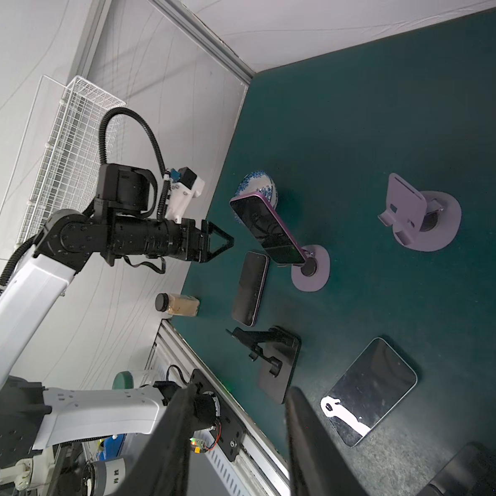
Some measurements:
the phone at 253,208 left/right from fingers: Right by 26 millimetres.
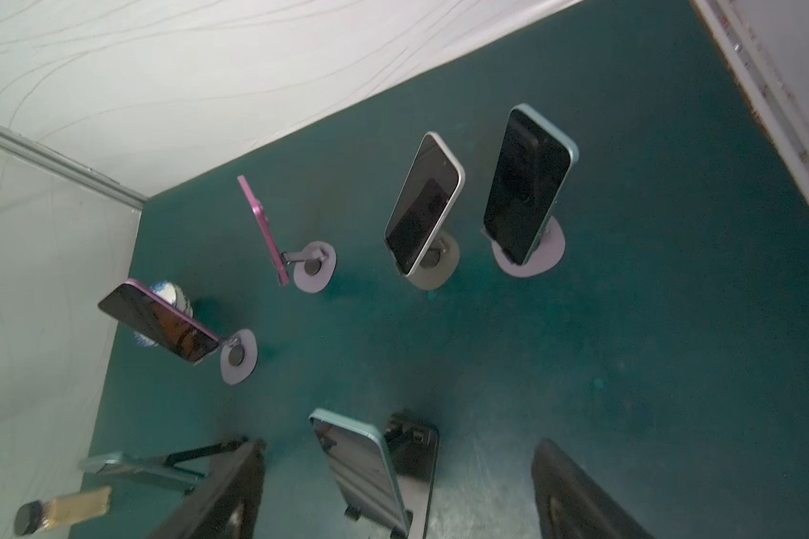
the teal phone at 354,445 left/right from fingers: Left by 33 millimetres.
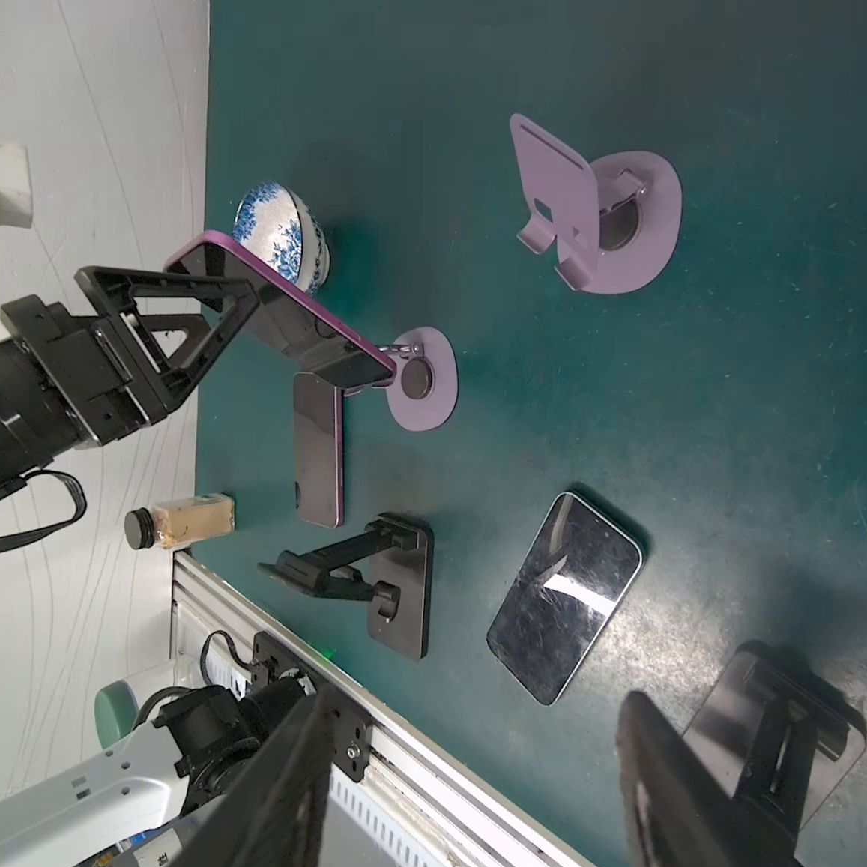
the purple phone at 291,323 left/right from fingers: Left by 117 millimetres.
